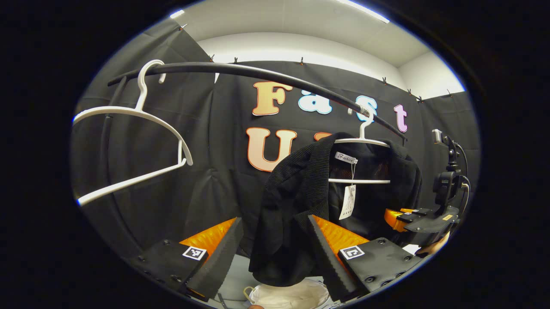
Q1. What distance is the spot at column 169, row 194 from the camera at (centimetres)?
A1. 59 centimetres

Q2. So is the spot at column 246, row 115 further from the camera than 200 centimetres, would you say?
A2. no

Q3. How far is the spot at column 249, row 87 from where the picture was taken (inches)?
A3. 38 inches

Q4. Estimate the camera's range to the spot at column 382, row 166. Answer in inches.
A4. 9 inches

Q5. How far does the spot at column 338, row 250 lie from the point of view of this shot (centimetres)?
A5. 6 centimetres

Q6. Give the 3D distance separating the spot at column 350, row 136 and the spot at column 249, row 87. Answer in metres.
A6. 0.99 metres

